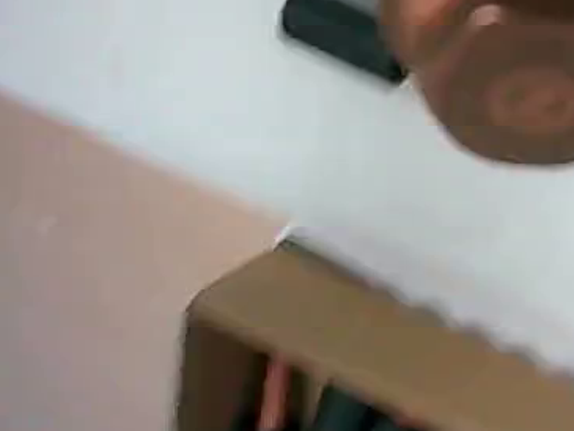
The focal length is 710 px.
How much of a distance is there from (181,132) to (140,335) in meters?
0.101

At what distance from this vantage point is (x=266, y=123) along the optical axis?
0.357 metres

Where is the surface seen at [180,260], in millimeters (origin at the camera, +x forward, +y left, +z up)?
(355, 52, -22)

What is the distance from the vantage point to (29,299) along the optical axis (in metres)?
0.327

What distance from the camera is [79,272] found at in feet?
1.108

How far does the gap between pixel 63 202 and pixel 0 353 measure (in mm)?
72

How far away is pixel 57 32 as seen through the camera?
0.359 metres

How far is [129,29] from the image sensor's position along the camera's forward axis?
1.204 feet

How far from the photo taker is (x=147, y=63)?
364 millimetres

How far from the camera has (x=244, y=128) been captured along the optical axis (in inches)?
14.17

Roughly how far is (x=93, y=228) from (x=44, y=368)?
66 millimetres

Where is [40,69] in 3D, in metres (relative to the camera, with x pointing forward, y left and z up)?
(0.350, 0.118, 0.070)

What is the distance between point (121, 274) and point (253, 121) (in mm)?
97

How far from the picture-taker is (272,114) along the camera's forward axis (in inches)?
14.01
